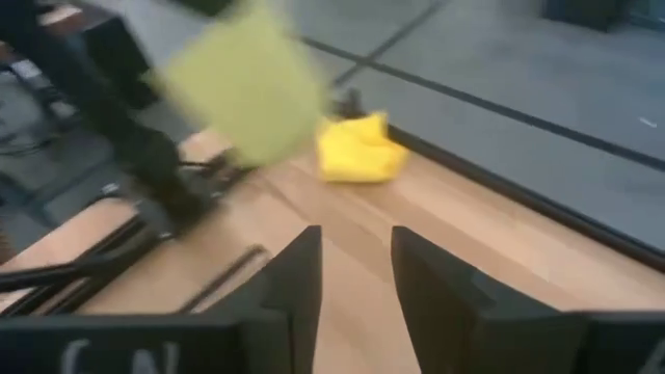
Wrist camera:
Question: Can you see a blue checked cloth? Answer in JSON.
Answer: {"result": false}

